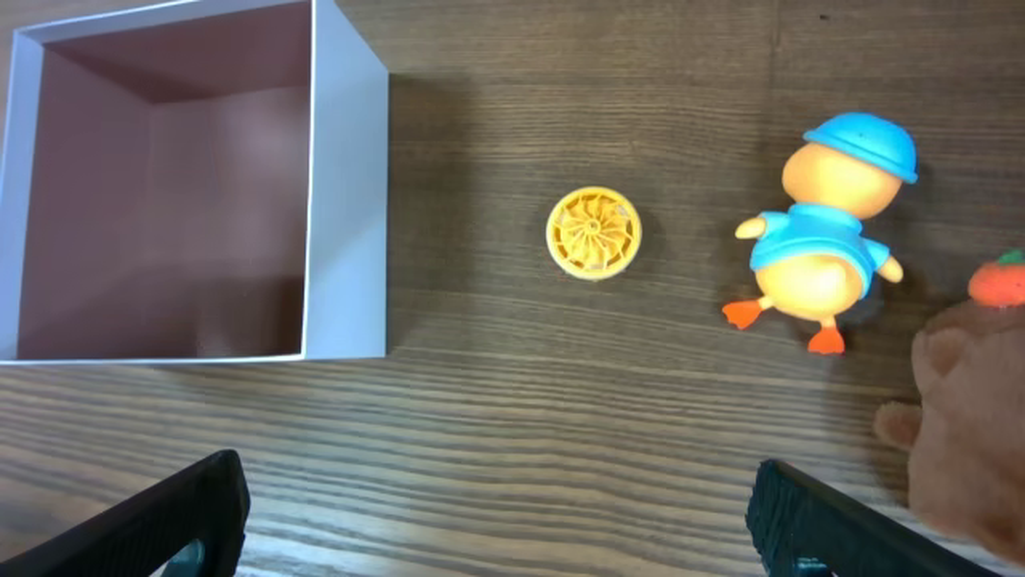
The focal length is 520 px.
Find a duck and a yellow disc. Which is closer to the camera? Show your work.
Duck: pixel (817, 262), depth ≈ 24.1 cm
Yellow disc: pixel (593, 233), depth ≈ 28.4 cm
Compare the depths: 24.1 < 28.4
Closer to the camera: duck
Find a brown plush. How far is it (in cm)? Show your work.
Pixel: (963, 431)
Edges: (949, 310), (949, 534)
Size in the image = 534 - 310 = 224 px
Real size ≈ 10.2 cm
Depth = focal length · real size / size in the image = 520 · 10.2 / 224 = 23.7 cm
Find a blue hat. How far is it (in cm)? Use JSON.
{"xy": [867, 137], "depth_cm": 24.1}
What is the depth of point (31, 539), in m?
0.357
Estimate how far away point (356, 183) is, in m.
0.293
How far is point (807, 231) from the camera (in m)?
0.248
